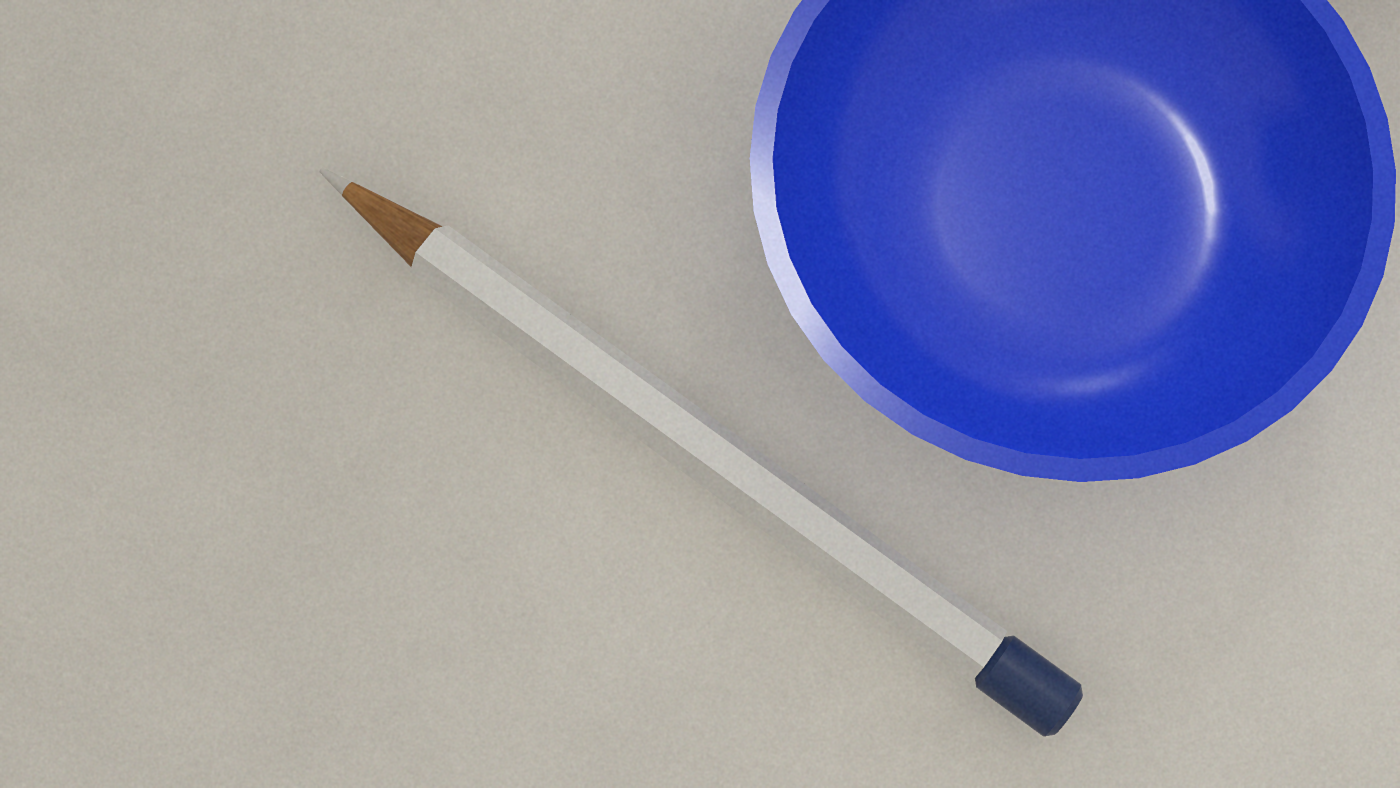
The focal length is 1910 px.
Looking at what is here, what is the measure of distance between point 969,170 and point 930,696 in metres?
0.074

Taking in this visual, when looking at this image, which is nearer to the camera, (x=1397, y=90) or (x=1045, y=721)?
(x=1045, y=721)

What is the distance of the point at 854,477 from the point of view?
264 mm

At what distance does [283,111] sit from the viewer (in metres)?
0.277

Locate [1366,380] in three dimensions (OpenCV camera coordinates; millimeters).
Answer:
(93, -2, 267)

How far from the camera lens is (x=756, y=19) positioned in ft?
0.919

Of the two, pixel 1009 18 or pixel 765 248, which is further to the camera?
pixel 1009 18

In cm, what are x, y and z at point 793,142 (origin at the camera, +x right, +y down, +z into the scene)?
(1.3, -3.4, 25.9)

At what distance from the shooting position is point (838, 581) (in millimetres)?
256

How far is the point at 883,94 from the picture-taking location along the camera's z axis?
27.1cm

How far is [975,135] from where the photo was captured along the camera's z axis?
0.272m

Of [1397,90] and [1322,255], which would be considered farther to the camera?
[1397,90]

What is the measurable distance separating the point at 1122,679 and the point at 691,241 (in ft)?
0.278

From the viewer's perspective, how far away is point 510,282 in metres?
0.263

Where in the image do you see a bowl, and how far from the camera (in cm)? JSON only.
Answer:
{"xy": [1075, 217], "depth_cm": 26.9}

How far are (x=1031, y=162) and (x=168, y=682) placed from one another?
13.9 centimetres

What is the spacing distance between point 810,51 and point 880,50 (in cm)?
1.4

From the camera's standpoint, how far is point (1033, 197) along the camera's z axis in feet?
0.884
